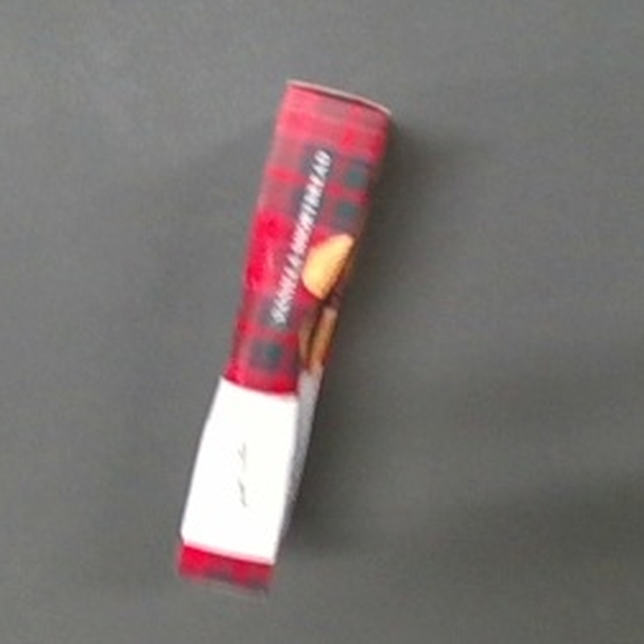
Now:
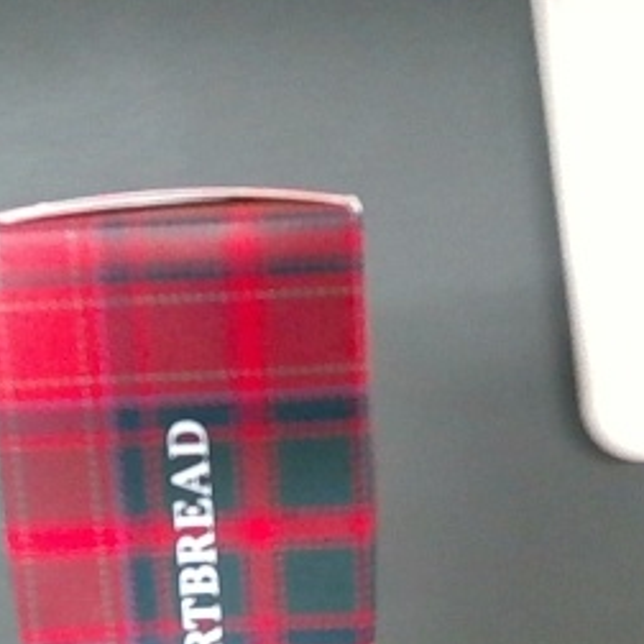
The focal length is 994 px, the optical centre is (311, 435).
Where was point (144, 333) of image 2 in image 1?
moved
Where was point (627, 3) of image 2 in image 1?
out of view
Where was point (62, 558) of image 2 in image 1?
moved
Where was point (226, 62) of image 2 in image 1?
out of view
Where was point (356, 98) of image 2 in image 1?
out of view
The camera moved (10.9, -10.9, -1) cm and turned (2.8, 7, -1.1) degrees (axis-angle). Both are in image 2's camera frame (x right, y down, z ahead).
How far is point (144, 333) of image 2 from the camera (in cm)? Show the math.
Match in image 1: it moved, so can't triangulate
Depth ≈ 9.9 cm
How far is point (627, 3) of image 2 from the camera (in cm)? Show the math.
Match in image 1: out of view, so can't triangulate
Depth ≈ 46.9 cm
